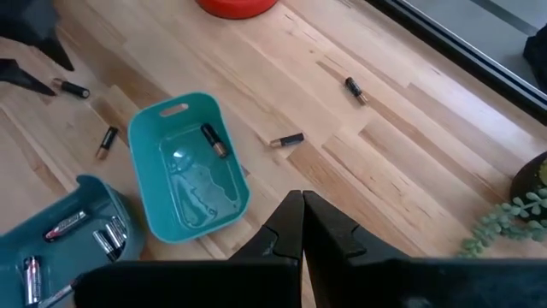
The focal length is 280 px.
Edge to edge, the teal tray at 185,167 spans 11.1 cm.
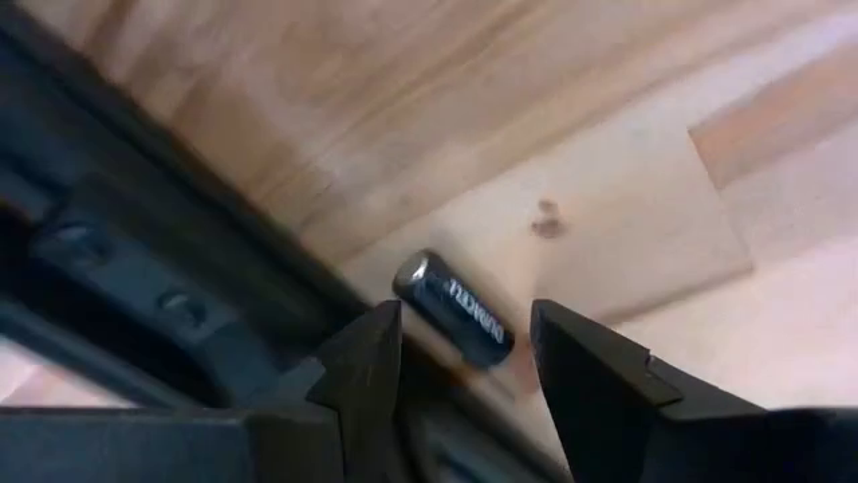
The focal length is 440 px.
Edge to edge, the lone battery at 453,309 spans 1.4 cm.
